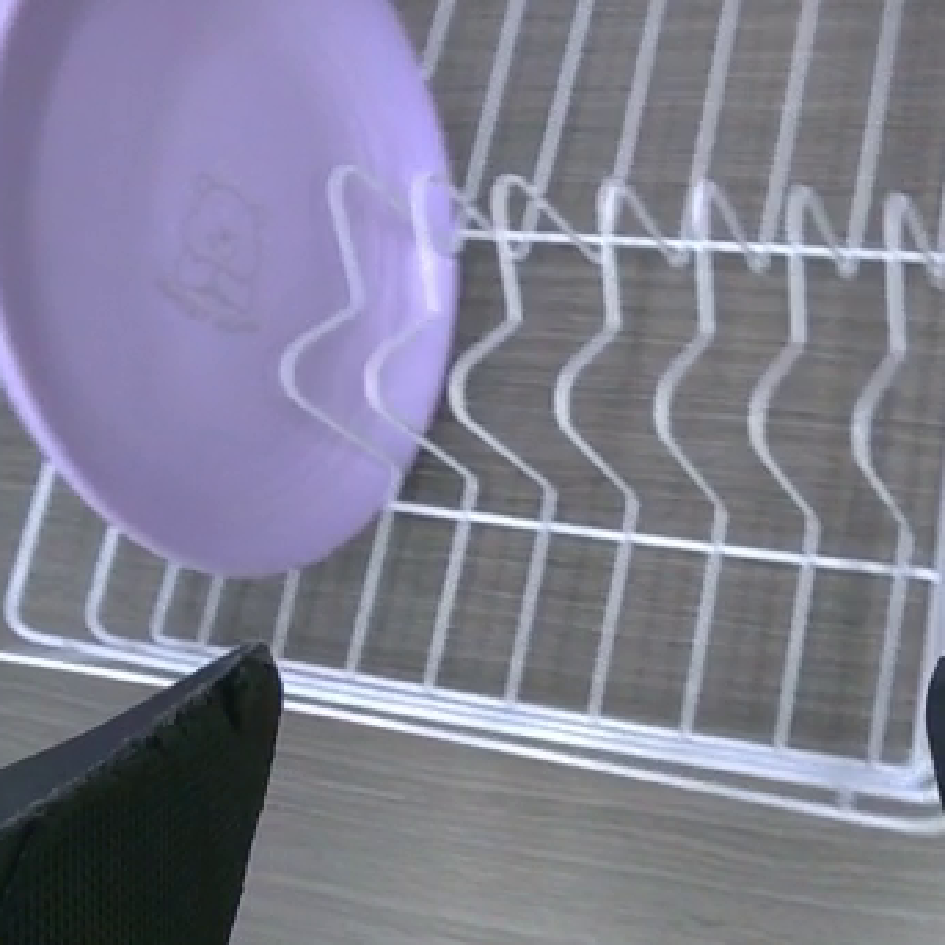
[request] Please estimate the fingertips' distance from the lavender plate located at (185, 56). I need it in metres.
[reply] 0.247 m
[request] Is the dish rack located at (725, 483) located at the right of the gripper, in this picture?
[reply] yes
[request] Teleop check — nudging the hand 0.4 m forward, would it still be short of the dish rack located at (725, 483)?
[reply] no
